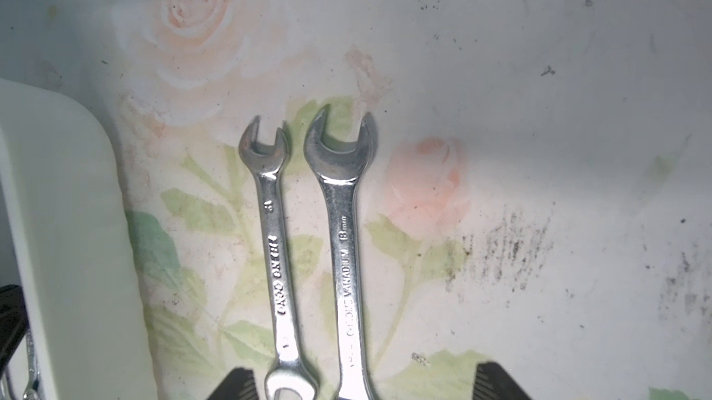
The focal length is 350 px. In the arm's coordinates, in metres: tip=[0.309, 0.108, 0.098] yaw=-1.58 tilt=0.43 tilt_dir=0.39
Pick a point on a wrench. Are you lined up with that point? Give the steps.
Wrench: pixel (339, 163)
Going straight down, the gripper lands at: (386, 272)
Error right in the image ≈ -0.024 m
Error up in the image ≈ 0.053 m
Image right, in the arm's axes = (cos(yaw), sin(yaw)) = (cos(-1.58), sin(-1.58)) = (-0.009, -1.000)
Image up, in the arm's axes = (-sin(yaw), cos(yaw)) = (1.000, -0.009)
Move = error right × image right + error up × image up = -0.024 × (-0.009, -1.000) + 0.053 × (1.000, -0.009) = (0.053, 0.024) m
New position = tip + move = (0.309, 0.108) + (0.053, 0.024) = (0.362, 0.132) m
Distance to move = √(0.053² + 0.024²) = 0.058 m
Lined up (within 0.02 m)? 0.058 ≥ 0.02, so no
